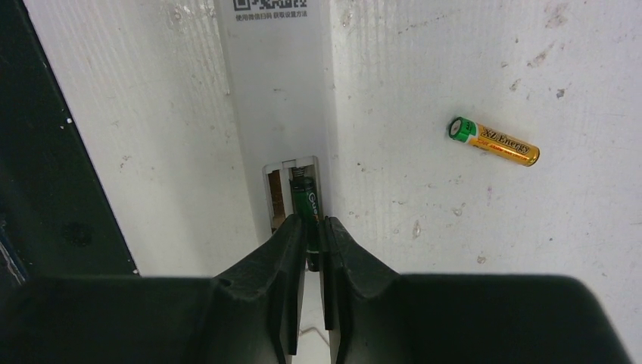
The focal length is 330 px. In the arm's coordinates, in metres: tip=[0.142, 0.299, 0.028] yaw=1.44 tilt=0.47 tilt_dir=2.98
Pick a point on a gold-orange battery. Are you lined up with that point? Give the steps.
Gold-orange battery: at (466, 132)
Going straight down, the gripper lands at: (311, 221)
Gap right in the image ≈ 0.070 m
Gap up in the image ≈ 0.038 m
Image right, in the arm's axes = (cos(yaw), sin(yaw)) = (cos(1.44), sin(1.44)) = (0.130, 0.991)
Image up, in the arm's axes = (-sin(yaw), cos(yaw)) = (-0.991, 0.130)
Move = gap right · image right + gap up · image up = 0.070 · (0.130, 0.991) + 0.038 · (-0.991, 0.130) = (-0.029, 0.074) m
Goal = tip + move = (0.142, 0.299) + (-0.029, 0.074) = (0.113, 0.373) m
Distance to move = √((-0.029)² + 0.074²) = 0.079 m
Lined up (within 0.02 m)? 0.079 ≥ 0.02, so no
